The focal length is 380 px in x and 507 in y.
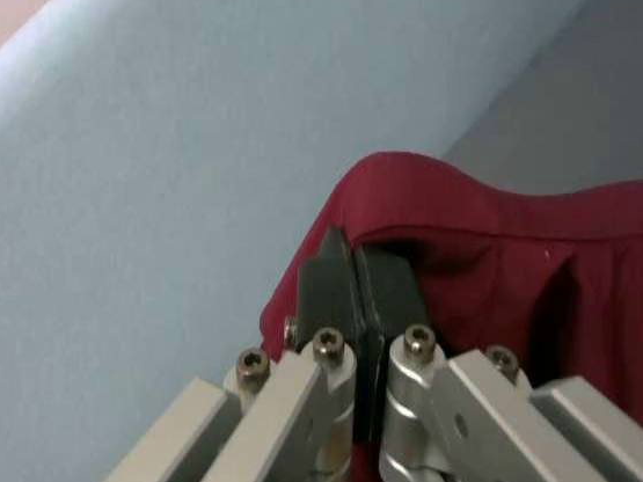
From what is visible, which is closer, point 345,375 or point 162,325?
point 345,375

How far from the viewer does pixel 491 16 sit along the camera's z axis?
49.2 centimetres

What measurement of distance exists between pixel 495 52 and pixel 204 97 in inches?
14.98

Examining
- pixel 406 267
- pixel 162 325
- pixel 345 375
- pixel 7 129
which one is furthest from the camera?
pixel 162 325

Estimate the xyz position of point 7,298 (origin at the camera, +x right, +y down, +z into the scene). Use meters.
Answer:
(-0.314, 0.043, 0.359)

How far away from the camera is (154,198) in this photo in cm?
39.0

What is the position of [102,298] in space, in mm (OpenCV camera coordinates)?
(-236, 46, 393)

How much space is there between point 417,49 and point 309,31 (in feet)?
0.462

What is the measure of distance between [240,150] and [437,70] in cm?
26.1

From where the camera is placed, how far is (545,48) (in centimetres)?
52.8

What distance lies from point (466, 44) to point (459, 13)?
3.1 cm

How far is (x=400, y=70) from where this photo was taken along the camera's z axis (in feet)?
1.515

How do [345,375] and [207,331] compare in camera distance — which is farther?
[207,331]

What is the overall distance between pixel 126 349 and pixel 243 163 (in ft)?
0.679

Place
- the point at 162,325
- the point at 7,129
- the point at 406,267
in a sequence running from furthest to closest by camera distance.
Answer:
the point at 162,325, the point at 7,129, the point at 406,267

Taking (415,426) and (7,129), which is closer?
(415,426)

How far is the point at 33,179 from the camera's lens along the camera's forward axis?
1.129ft

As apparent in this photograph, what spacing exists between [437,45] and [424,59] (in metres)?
0.021

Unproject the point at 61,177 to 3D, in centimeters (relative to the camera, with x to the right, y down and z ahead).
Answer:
(-25.2, -4.6, 35.3)

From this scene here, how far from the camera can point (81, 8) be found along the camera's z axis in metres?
0.335

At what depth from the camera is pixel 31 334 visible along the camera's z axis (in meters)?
0.375

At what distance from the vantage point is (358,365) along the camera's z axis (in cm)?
9.5

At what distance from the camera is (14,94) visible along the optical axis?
0.328 m
